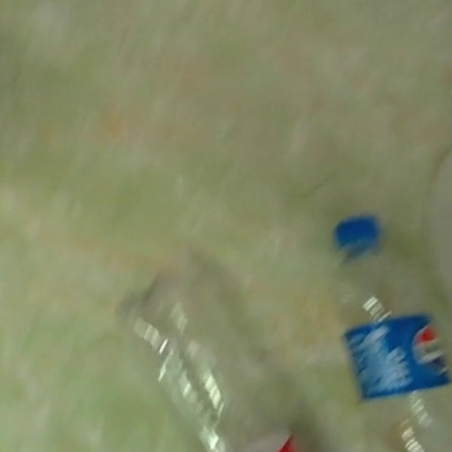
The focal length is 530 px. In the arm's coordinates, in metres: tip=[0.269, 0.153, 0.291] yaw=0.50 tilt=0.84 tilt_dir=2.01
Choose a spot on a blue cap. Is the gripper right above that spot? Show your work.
Blue cap: pixel (359, 233)
Going straight down, the gripper lands at: (167, 383)
Gap right in the picture ≈ 0.130 m
Gap up in the picture ≈ 0.091 m
Picture right, in the arm's axes = (cos(yaw), sin(yaw)) = (cos(0.50), sin(0.50)) = (0.878, 0.479)
Picture up, in the arm's axes = (-sin(yaw), cos(yaw)) = (-0.479, 0.878)
Move = gap right · picture right + gap up · picture up = 0.130 · (0.878, 0.479) + 0.091 · (-0.479, 0.878) = (0.071, 0.142) m
Goal = tip + move = (0.269, 0.153) + (0.071, 0.142) = (0.340, 0.295) m
Length of the move = √(0.071² + 0.142²) = 0.159 m
Lined up (within 0.02 m)? 0.159 ≥ 0.02, so no
